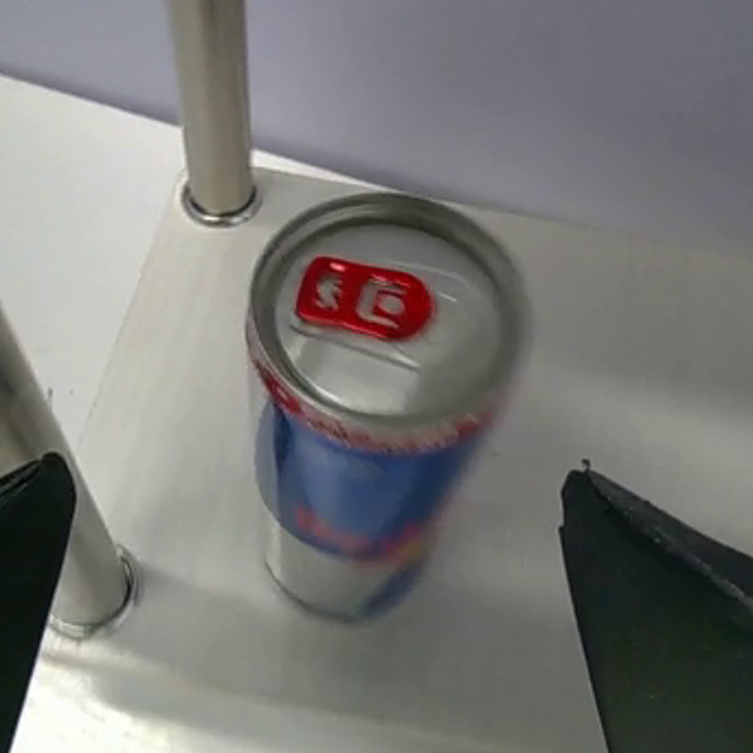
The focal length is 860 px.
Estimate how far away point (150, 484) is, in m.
0.274
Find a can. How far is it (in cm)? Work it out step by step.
Position in the image: (387, 306)
Opposite edges: (250, 357), (477, 447)
Apparent size = √((477 - 250)² + (447 - 357)²) = 244 px
Real size ≈ 4.3 cm
Distance = focal length · real size / apparent size = 860 · 4.3 / 244 = 15.2 cm
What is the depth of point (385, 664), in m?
0.249
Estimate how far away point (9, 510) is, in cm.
12.3
